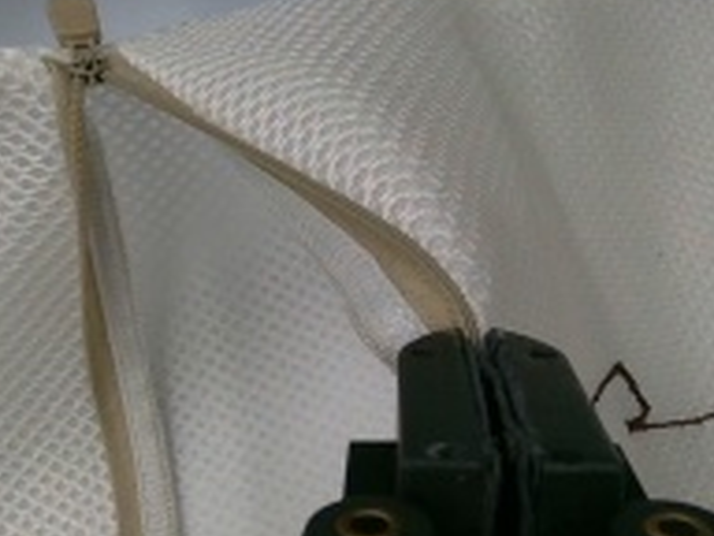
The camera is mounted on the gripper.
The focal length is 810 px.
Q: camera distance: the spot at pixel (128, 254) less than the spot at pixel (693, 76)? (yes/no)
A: Yes.
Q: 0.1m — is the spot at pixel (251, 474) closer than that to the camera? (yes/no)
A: No.
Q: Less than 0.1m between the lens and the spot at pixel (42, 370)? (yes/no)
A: No.
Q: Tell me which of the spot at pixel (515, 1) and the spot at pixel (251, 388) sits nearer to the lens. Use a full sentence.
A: Comparing the spot at pixel (515, 1) and the spot at pixel (251, 388), the smaller distance from the camera belongs to the spot at pixel (251, 388).
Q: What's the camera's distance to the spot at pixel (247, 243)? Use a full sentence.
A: The estimated depth of the spot at pixel (247, 243) from the camera is 0.187m.
